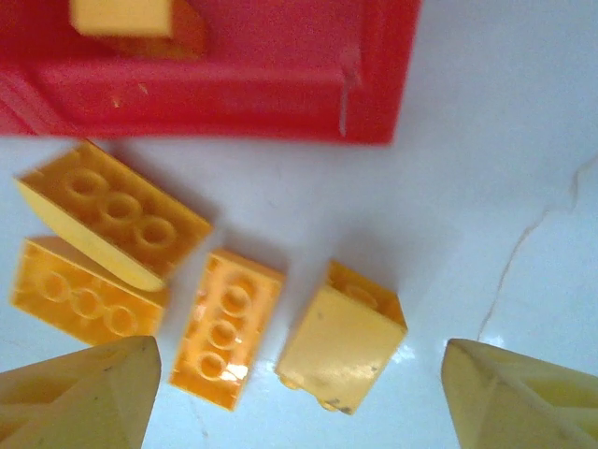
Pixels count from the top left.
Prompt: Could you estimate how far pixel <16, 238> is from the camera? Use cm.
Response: 17.3 cm

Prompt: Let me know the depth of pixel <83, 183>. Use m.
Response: 0.138 m

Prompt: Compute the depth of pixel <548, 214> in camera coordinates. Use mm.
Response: 135 mm

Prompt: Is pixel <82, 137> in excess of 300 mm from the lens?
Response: No

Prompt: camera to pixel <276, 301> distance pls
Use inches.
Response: 6.2 in

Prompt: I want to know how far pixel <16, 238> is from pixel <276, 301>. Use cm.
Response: 12.9 cm

